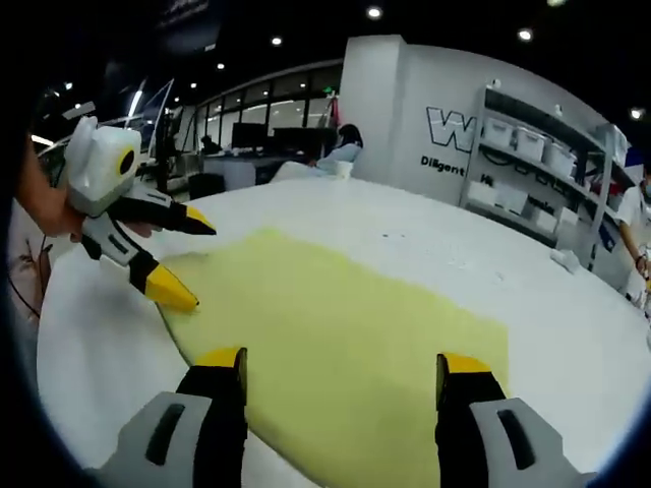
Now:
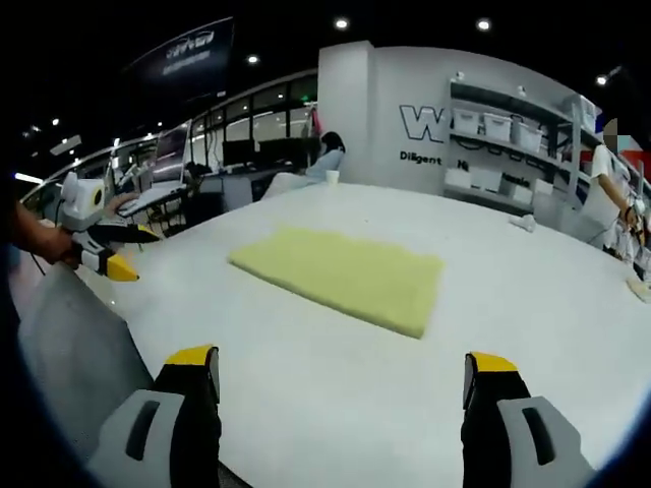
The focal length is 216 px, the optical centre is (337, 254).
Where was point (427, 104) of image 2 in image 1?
[457, 109]
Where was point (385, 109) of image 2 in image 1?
[410, 108]
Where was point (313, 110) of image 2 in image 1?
[334, 99]
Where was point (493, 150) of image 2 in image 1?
[520, 169]
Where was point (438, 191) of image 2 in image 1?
[460, 204]
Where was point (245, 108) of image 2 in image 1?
[265, 93]
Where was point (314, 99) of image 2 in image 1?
[337, 90]
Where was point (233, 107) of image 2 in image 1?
[253, 90]
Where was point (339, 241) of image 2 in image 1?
[334, 271]
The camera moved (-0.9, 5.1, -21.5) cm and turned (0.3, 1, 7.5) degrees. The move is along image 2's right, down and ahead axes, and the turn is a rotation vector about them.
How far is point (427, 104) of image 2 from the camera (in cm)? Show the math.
Same point in image 1: (457, 109)
Lens distortion: too large to triangulate
Depth ≈ 200.3 cm
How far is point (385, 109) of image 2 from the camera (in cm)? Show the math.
Same point in image 1: (410, 108)
Lens distortion: too large to triangulate
Depth ≈ 225.4 cm
